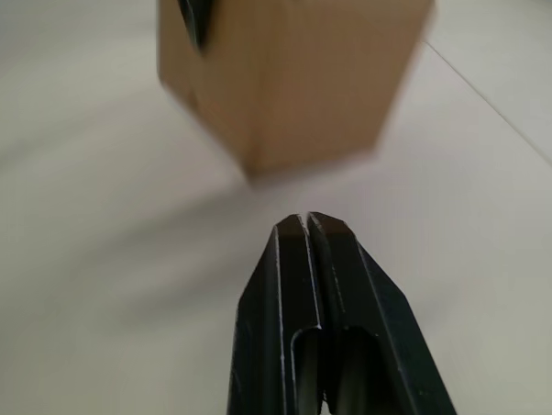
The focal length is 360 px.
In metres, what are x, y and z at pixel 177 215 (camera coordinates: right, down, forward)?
(-0.048, 0.004, 0.175)

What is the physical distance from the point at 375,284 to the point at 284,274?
0.02 m

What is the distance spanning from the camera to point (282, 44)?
0.11 metres

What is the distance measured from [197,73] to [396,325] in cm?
13.5

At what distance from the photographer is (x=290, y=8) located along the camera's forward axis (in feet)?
0.34

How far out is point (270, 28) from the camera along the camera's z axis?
108mm

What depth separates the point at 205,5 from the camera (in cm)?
12.5

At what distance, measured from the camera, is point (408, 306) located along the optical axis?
0.06 m

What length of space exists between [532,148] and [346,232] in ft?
0.80

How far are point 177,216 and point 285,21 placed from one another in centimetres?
10.4

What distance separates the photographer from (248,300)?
2.57 inches

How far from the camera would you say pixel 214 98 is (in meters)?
0.15

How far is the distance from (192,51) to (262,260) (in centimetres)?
11.6

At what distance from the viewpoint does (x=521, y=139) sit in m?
0.25

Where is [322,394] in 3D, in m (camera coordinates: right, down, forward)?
(0.009, 0.035, 0.067)

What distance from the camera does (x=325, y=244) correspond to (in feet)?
0.24

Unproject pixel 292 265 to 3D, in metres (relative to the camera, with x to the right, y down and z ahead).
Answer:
(0.003, 0.011, 0.069)
